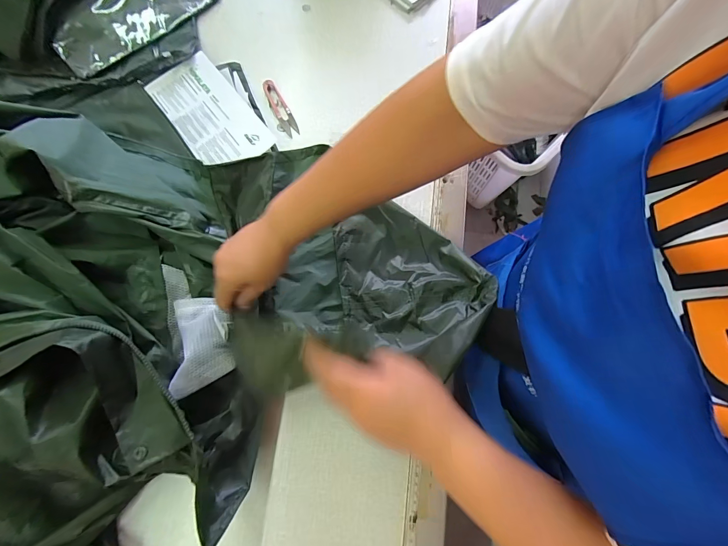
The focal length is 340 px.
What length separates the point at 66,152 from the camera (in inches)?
14.67

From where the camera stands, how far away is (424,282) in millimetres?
452

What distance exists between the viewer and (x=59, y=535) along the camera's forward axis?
342 millimetres

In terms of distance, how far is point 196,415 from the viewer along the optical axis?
1.310 ft

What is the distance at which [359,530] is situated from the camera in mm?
394

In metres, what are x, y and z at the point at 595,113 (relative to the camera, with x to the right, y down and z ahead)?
(0.135, -0.092, 0.196)

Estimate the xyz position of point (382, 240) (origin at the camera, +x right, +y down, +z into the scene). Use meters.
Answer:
(0.026, -0.046, 0.475)

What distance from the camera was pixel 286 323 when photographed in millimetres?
429

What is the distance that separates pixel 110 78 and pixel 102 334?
406 millimetres

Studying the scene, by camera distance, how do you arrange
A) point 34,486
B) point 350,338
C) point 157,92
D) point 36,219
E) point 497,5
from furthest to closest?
point 497,5 > point 157,92 > point 36,219 > point 34,486 > point 350,338

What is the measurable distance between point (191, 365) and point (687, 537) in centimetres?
39.4

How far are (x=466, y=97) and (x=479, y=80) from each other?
0.014 meters

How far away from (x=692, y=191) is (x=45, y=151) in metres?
0.537

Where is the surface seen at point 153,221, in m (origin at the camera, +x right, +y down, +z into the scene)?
(-0.252, -0.061, 0.404)

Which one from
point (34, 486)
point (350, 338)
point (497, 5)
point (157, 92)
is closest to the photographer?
point (350, 338)

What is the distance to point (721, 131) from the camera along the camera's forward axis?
0.141m

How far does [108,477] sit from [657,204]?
0.487 m

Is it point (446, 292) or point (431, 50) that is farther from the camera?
point (431, 50)

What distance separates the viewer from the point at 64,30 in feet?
1.670

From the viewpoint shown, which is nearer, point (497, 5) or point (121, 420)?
point (121, 420)

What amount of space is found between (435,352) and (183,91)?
51.3cm

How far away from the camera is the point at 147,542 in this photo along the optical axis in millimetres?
385

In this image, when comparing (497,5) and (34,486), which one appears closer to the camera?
(34,486)
